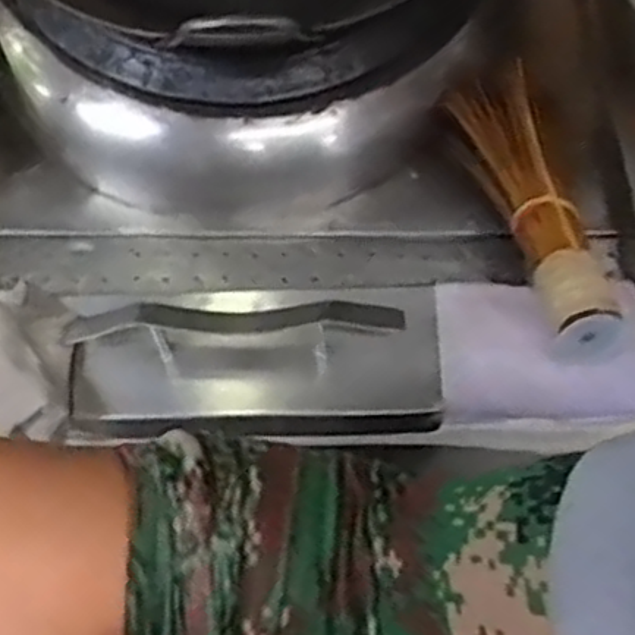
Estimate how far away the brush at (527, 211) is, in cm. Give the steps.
Edge pixels: (478, 83), (594, 360)
Actual size across the view ≈ 23.7 cm
Size in the image = √((594 − 478)² + (360 − 83)²) = 300 px
Focal length ≈ 970 px
Depth = focal length × actual size ÷ size in the image = 970 × 23.7 ÷ 300 = 76.6 cm
